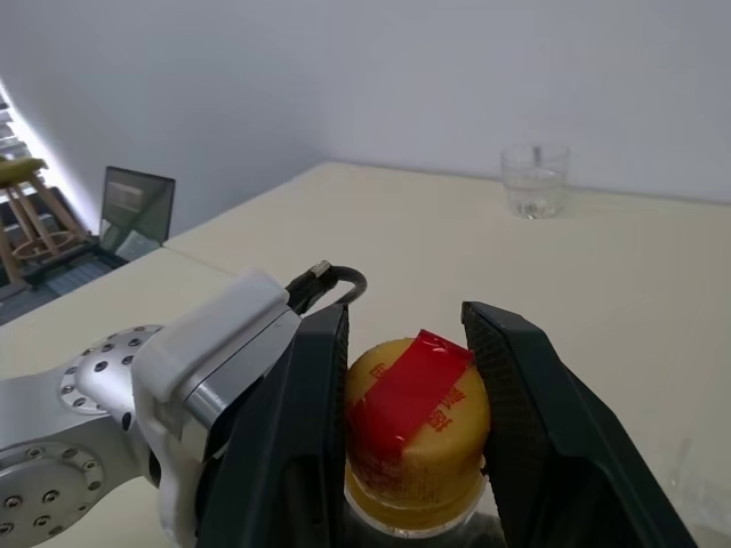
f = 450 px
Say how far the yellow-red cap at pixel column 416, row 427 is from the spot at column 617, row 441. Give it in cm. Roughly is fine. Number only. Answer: 3
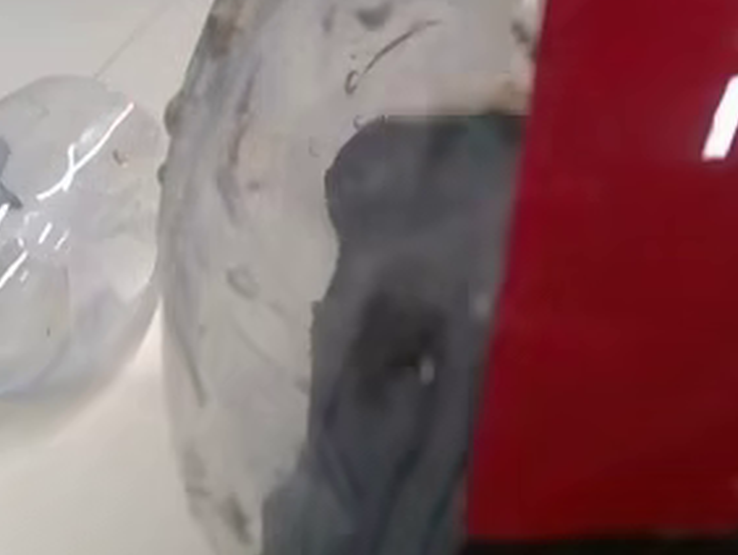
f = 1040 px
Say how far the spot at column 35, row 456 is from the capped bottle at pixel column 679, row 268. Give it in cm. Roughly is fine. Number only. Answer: 23
